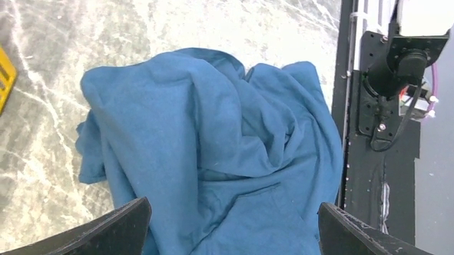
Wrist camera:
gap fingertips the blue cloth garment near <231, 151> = 21.7 centimetres
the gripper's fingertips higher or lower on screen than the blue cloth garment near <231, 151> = lower
